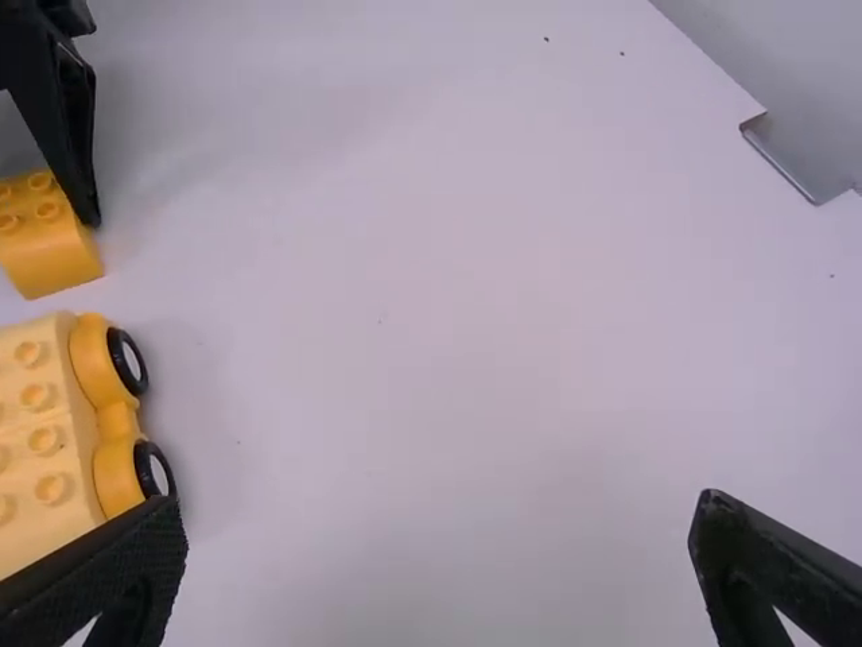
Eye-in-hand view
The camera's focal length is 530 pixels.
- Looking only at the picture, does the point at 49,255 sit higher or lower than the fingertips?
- higher
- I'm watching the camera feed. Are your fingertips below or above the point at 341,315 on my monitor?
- below
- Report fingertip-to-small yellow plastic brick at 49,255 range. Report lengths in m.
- 0.215 m
